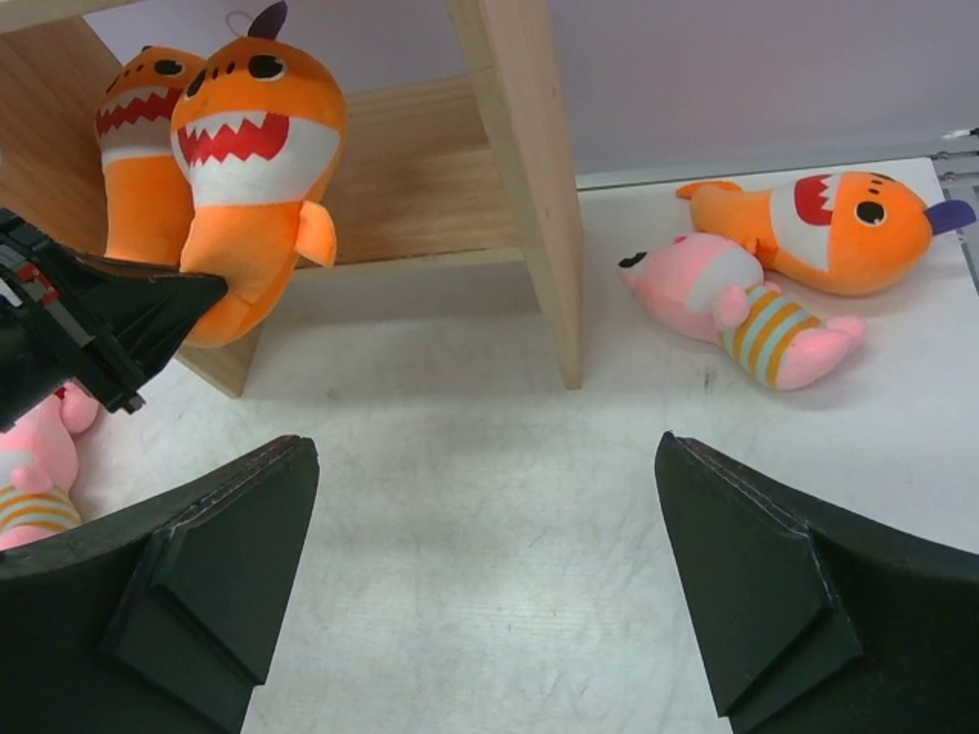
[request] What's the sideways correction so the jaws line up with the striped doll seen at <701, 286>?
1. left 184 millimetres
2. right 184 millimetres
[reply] 2
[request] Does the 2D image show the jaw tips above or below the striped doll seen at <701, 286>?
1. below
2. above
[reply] 1
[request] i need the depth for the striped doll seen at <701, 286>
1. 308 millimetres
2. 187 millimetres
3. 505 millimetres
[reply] 3
